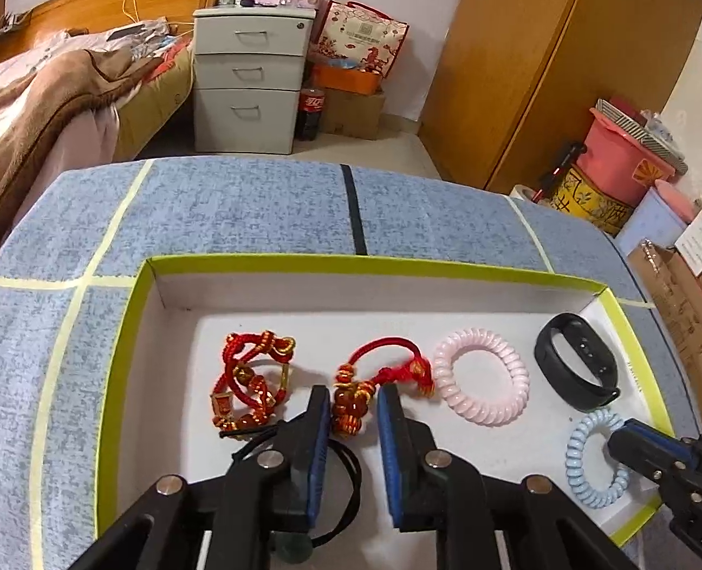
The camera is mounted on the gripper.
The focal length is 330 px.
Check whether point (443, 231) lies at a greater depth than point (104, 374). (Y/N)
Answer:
Y
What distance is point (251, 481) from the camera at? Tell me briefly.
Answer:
Point (251, 481) has a depth from the camera of 6.5 centimetres.
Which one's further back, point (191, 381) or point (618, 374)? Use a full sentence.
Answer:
Of point (191, 381) and point (618, 374), the more distant from the viewpoint is point (618, 374).
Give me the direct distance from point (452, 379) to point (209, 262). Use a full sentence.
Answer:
A string stretched from point (452, 379) to point (209, 262) would measure 11.6 centimetres.
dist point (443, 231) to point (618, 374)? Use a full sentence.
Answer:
In the real scene, point (443, 231) and point (618, 374) are separated by 16.1 centimetres, point to point.
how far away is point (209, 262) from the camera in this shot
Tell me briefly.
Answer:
The distance from the camera to point (209, 262) is 12.9 centimetres.
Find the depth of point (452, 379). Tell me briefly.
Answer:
The image puts point (452, 379) at a depth of 14.0 centimetres.
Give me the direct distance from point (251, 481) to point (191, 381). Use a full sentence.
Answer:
A string stretched from point (251, 481) to point (191, 381) would measure 7.3 centimetres.
